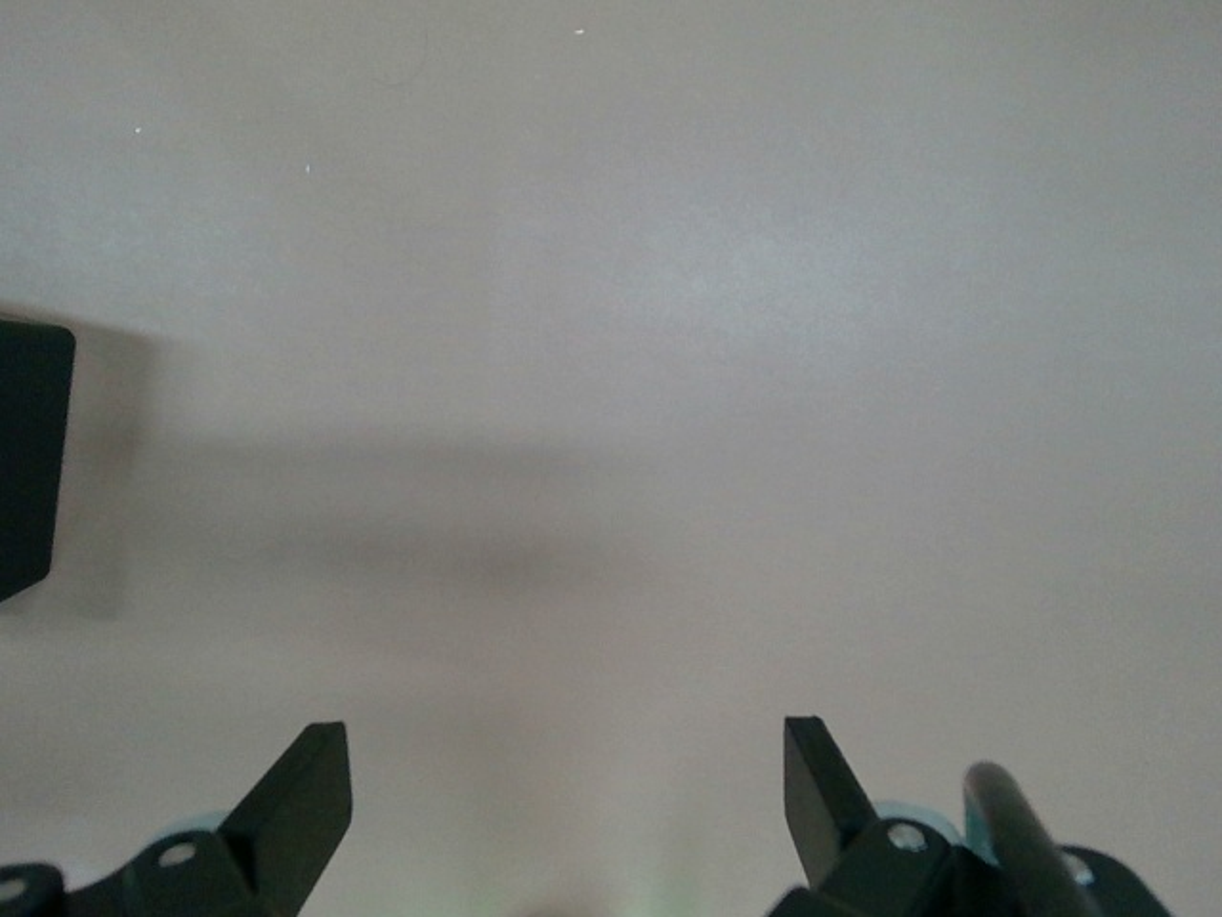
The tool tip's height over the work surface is 0.460 m.
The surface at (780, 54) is 0.000 m above the work surface.
